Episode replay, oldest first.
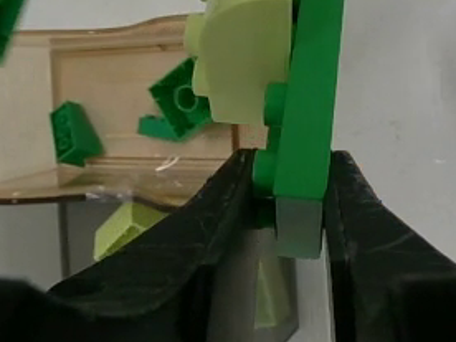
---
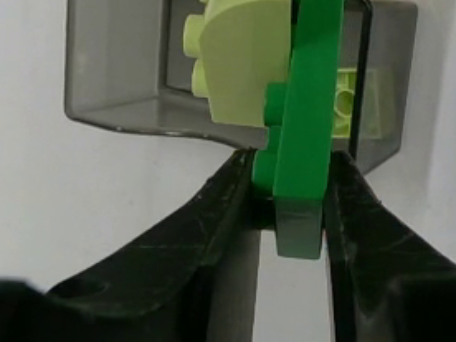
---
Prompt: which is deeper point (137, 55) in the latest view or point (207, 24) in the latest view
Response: point (137, 55) in the latest view

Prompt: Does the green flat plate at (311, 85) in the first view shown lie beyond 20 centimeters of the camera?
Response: no

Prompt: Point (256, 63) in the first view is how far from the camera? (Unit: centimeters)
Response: 13.2 centimeters

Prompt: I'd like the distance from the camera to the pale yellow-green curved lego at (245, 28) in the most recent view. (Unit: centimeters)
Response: 12.5 centimeters

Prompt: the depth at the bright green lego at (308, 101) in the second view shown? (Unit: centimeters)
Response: 12.2 centimeters

